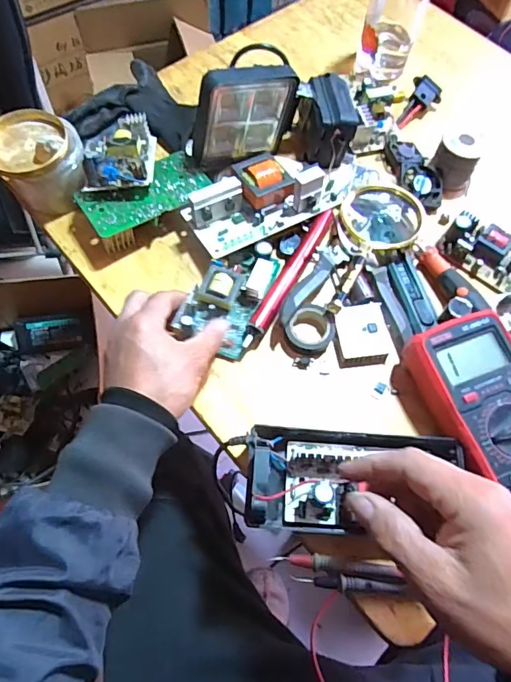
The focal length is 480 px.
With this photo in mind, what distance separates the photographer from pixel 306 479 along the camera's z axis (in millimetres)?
414

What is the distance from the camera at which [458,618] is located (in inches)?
9.91

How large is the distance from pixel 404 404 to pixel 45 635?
0.34 m

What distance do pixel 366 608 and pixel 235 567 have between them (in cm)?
17.4

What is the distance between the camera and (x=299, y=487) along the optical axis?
41.0 centimetres

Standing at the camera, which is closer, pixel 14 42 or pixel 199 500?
pixel 199 500

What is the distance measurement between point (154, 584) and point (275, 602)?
15.56 inches

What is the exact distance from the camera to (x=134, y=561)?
34.4 centimetres

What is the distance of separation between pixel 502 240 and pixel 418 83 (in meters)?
0.25

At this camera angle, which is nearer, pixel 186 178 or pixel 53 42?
pixel 186 178

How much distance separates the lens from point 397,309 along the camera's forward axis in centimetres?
48.3

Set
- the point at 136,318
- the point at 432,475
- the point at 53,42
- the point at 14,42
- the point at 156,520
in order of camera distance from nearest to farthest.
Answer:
the point at 432,475
the point at 136,318
the point at 156,520
the point at 14,42
the point at 53,42

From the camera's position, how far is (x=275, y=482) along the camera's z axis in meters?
0.42

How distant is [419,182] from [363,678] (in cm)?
52.0

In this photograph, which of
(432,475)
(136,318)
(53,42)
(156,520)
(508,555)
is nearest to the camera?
(508,555)

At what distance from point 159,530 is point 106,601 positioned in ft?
0.64

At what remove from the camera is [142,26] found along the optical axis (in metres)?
1.05

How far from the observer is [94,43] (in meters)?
1.05

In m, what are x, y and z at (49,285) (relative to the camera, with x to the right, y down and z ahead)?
(-0.438, -0.117, 1.019)

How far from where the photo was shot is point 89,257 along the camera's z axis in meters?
0.52

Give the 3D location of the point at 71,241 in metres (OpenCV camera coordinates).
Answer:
(-0.203, -0.109, 0.527)

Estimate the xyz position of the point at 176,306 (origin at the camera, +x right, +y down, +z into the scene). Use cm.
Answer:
(-7.4, -3.2, 44.7)

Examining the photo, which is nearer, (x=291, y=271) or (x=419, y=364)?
(x=419, y=364)
